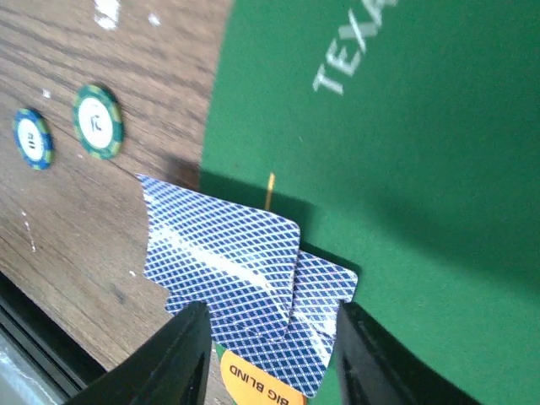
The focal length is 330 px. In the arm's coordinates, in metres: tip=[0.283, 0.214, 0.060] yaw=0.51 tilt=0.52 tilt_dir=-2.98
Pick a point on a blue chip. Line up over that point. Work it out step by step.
Blue chip: at (30, 132)
Going straight down, the gripper lands at: (320, 268)
Offset right in the image: about -0.200 m
Offset up in the image: about 0.046 m
Image right, in the arm's axes = (cos(yaw), sin(yaw)) = (cos(0.51), sin(0.51)) = (0.873, 0.488)
Image up, in the arm's axes = (-sin(yaw), cos(yaw)) = (-0.488, 0.873)
Move = offset right * image right + offset up * image up = -0.200 * (0.873, 0.488) + 0.046 * (-0.488, 0.873) = (-0.197, -0.057) m
New position = tip + move = (0.283, 0.214) + (-0.197, -0.057) = (0.086, 0.157) m
Length of the move = sqrt((-0.197)^2 + (-0.057)^2) = 0.205 m
Lined up before moving (within 0.02 m)? 0.205 >= 0.02, so no
